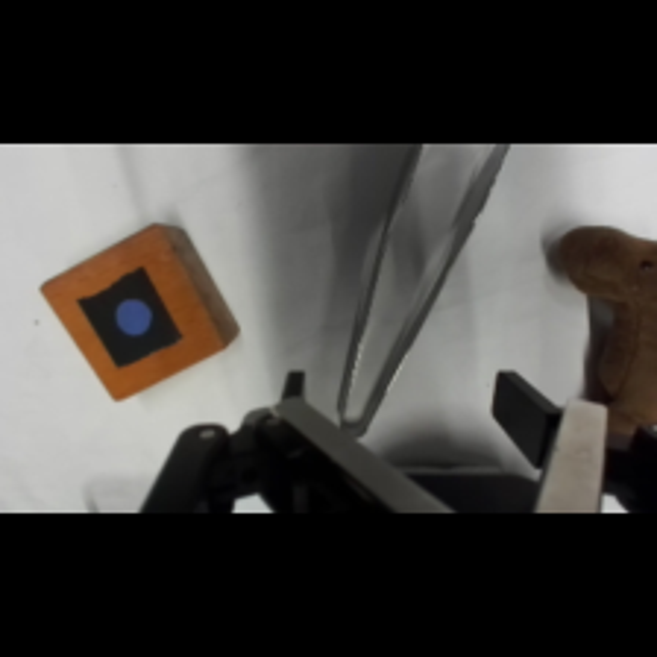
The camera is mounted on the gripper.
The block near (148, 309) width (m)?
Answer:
0.095 metres
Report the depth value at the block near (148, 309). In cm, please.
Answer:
23.1 centimetres
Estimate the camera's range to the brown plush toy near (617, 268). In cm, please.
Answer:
22.3 centimetres
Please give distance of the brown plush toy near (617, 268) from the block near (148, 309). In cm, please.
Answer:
30.0 centimetres
